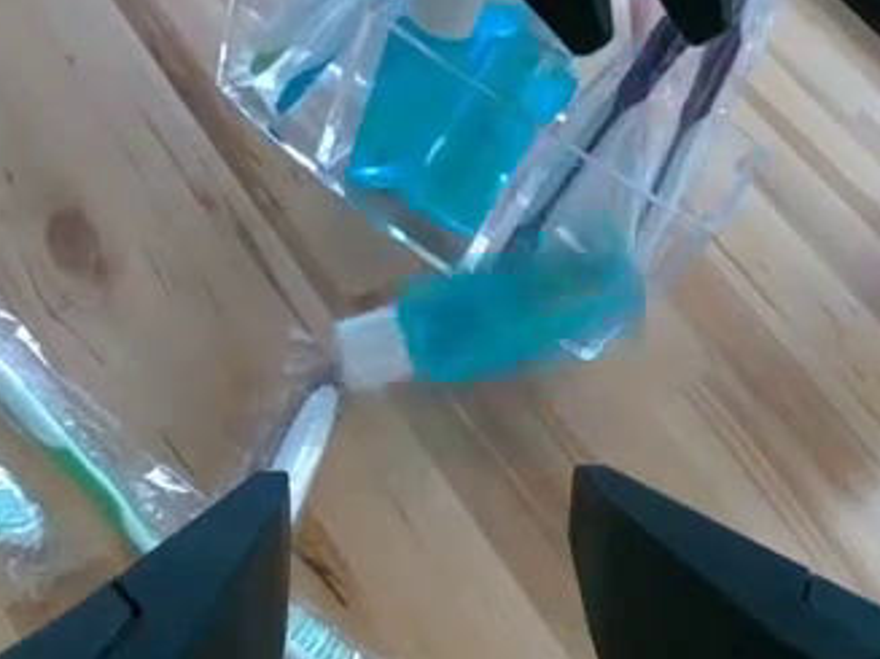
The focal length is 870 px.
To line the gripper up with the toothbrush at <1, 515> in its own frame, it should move 10.8 cm left and 6.8 cm down.
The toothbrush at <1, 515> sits 23.4 cm from the camera.
